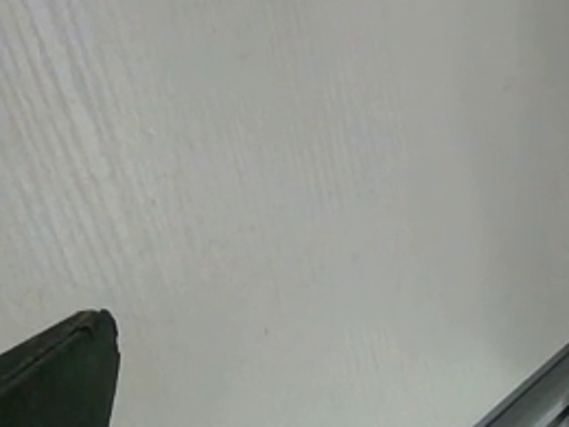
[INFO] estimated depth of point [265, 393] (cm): 35.4
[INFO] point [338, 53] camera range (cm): 34.4
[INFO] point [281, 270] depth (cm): 34.6
